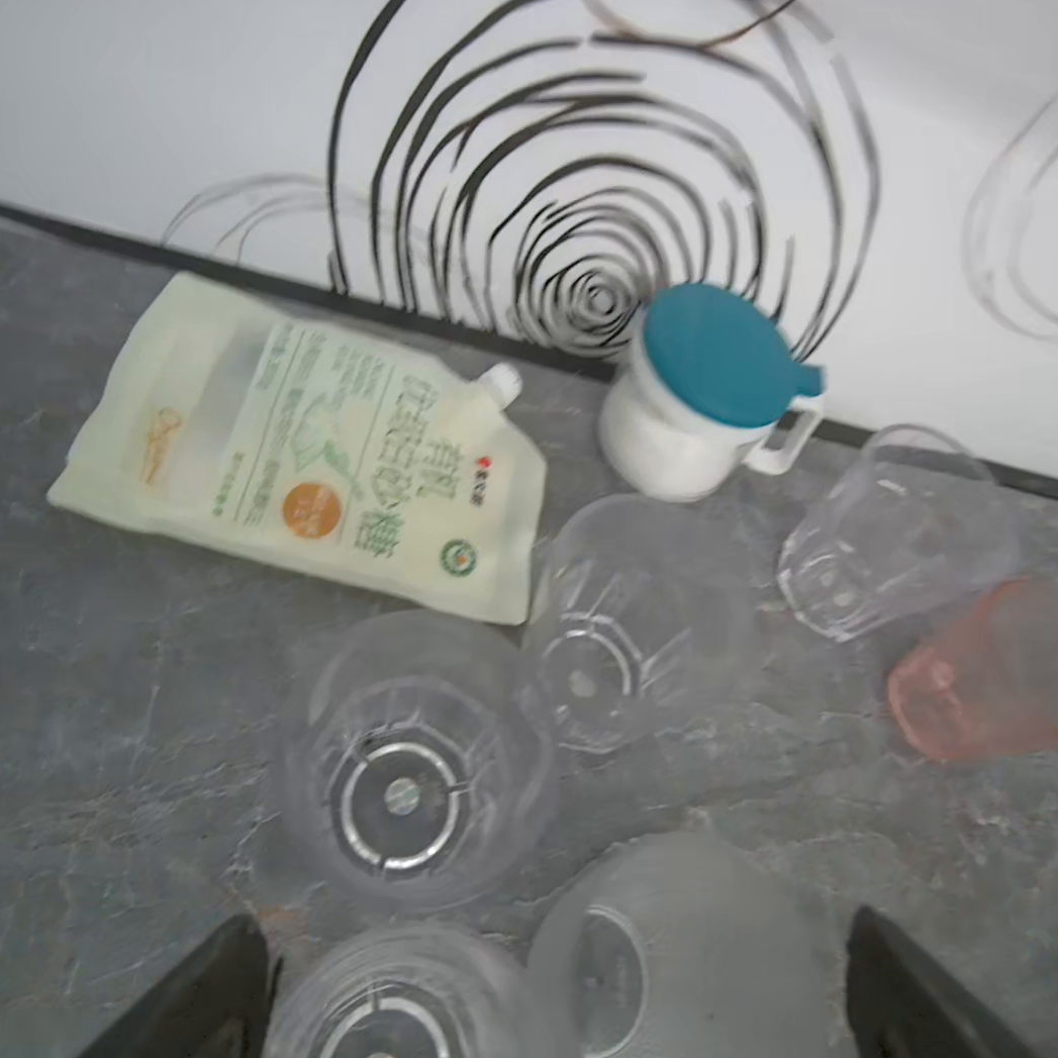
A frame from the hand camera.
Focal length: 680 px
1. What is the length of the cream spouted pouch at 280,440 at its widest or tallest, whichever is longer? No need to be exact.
21 centimetres
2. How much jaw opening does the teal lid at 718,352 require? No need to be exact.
8 centimetres
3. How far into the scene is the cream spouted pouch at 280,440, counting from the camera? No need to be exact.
32 centimetres
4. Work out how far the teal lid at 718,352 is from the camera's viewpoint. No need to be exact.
34 centimetres
